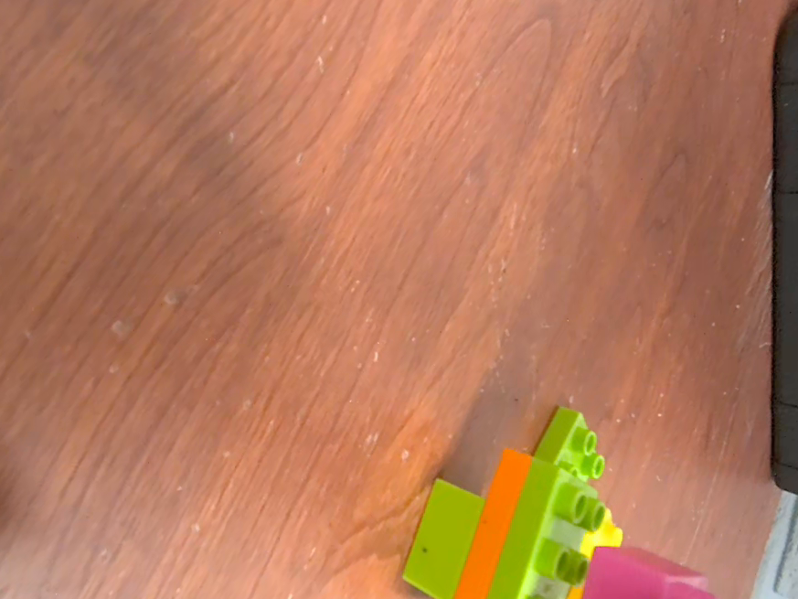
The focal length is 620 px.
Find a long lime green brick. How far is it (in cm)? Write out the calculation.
Location: (539, 568)
Opposite edges: (503, 547), (584, 574)
Span in pixels = sqrt((584 - 503)^2 + (574 - 547)^2) = 85 px
True span: about 2.6 cm
Distance from the camera = focal length * true span / span in pixels = 620 * 2.6 / 85 = 19.0 cm
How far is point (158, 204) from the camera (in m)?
0.123
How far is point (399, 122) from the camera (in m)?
0.165
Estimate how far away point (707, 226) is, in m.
0.337
